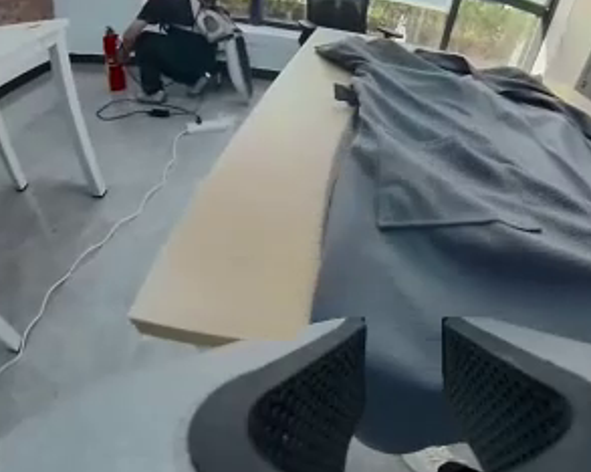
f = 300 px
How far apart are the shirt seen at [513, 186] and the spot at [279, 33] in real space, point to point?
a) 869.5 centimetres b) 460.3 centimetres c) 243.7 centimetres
c

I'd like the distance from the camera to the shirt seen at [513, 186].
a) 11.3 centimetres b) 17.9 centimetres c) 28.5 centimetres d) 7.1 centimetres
c

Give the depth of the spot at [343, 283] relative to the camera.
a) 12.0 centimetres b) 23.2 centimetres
b

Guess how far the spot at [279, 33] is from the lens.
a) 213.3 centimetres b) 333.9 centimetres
a

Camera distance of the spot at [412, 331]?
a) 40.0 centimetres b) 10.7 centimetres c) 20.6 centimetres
c

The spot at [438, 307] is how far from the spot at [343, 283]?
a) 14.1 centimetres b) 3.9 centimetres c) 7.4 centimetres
c

